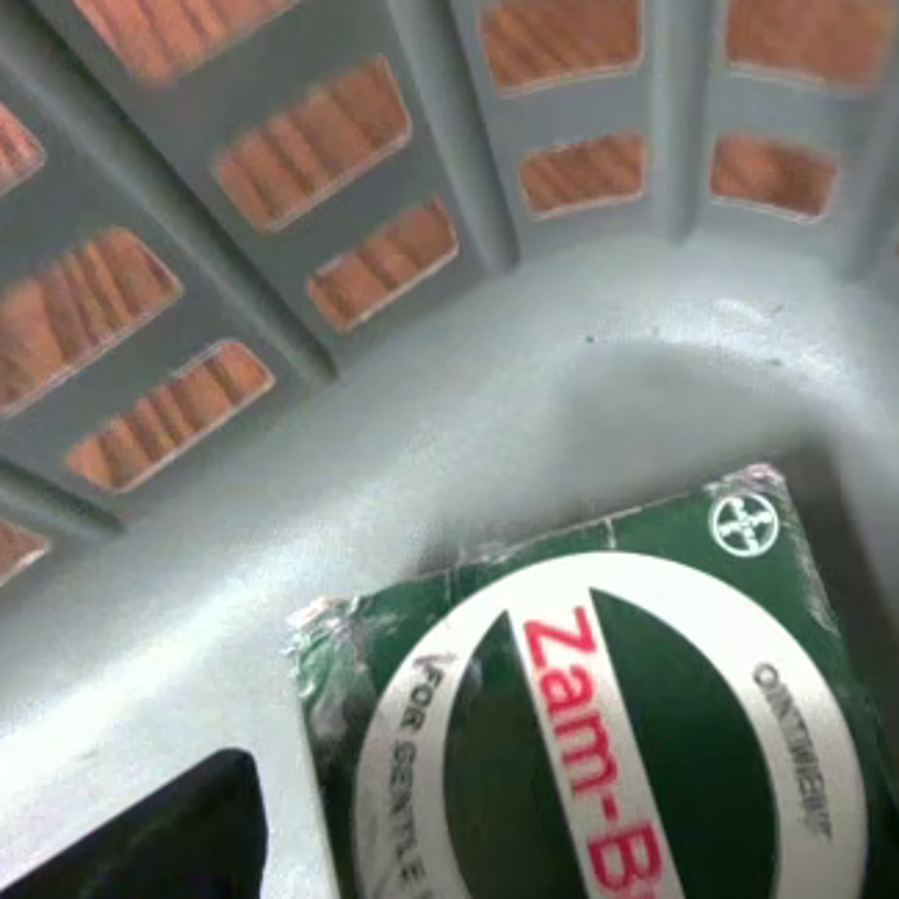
Q: In the wrist camera, up or down from the end effector centerline, how far is the green packet?
A: 0.8 cm up relative to the gripper axis.
